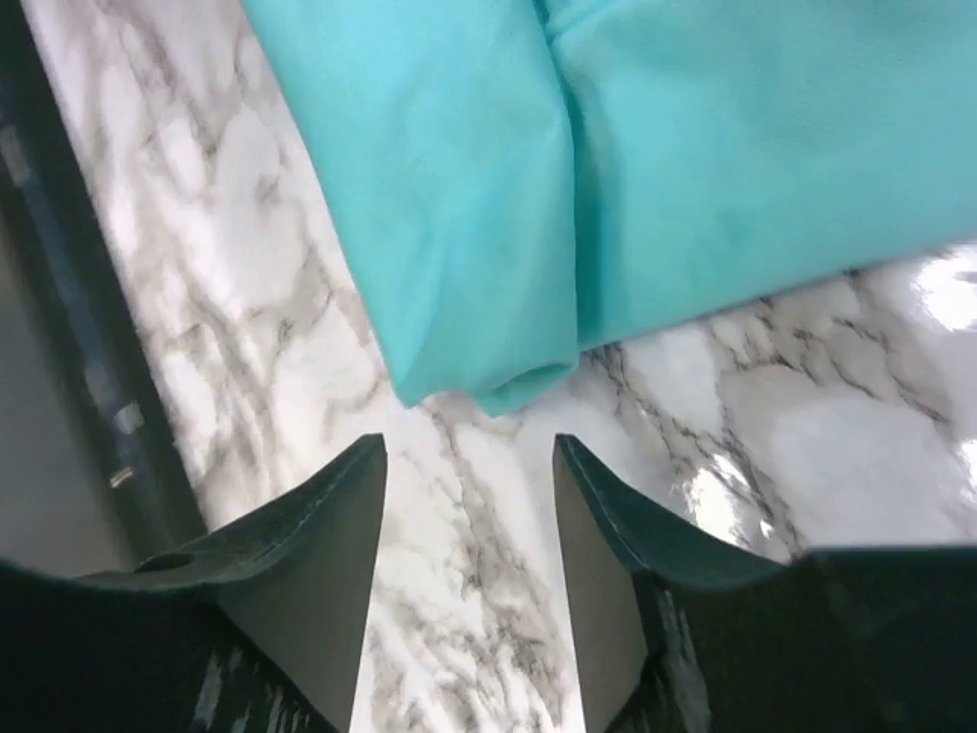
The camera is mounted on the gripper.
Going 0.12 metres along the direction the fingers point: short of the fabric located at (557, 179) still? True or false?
False.
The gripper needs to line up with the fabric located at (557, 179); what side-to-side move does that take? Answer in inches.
Right by 0.9 inches.
